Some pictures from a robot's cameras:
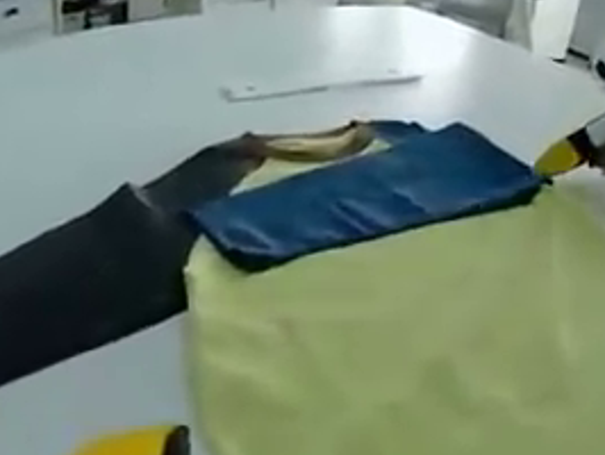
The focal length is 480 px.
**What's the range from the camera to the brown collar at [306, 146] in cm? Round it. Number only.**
46

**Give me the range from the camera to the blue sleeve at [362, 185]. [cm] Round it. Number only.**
40

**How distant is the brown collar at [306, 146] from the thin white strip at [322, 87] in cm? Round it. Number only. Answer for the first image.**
20

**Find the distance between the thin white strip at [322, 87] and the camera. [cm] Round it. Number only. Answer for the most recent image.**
62

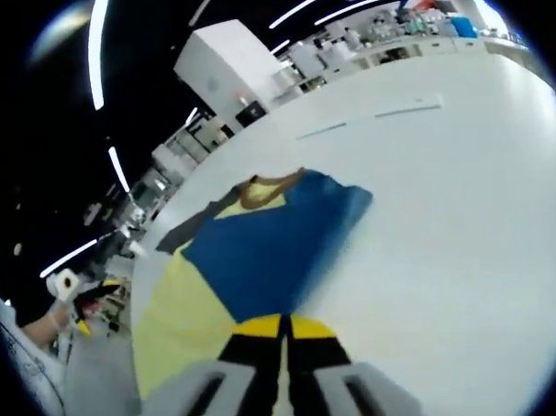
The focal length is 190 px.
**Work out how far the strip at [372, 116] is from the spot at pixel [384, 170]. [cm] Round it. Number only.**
15

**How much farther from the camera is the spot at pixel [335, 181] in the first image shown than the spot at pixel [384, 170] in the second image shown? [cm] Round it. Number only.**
24

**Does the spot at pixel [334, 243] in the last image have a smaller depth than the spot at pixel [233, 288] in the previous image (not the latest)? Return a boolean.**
True

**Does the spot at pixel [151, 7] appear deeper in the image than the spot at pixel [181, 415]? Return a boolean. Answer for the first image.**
True

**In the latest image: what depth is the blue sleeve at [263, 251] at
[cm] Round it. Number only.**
18

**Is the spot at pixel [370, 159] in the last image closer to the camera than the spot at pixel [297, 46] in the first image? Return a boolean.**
True

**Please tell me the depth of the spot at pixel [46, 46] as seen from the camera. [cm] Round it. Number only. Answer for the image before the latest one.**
84

